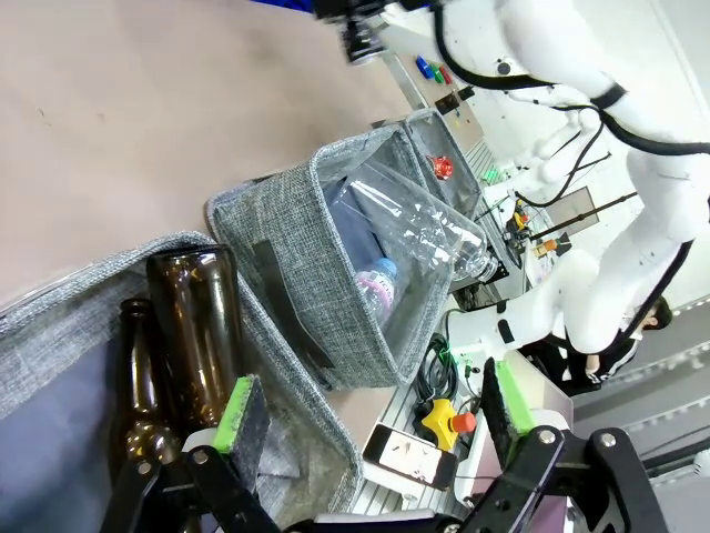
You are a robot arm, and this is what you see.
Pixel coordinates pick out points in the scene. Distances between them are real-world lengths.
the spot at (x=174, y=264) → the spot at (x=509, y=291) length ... 177 centimetres
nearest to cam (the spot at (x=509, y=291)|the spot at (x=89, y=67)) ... the spot at (x=89, y=67)
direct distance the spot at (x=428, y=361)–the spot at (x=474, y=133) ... 186 centimetres
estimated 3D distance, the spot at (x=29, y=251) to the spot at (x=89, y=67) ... 19 centimetres
